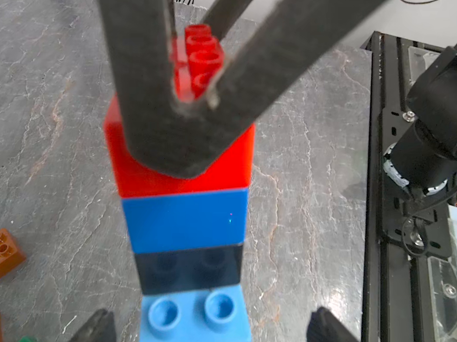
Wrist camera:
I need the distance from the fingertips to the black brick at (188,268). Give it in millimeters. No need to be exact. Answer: Approximately 23mm.
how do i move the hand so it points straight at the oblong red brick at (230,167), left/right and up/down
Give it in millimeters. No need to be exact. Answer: Right: 5mm, up: 55mm.
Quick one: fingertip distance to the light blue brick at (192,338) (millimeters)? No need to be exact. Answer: Approximately 15mm.
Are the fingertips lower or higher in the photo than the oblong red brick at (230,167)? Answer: Lower.
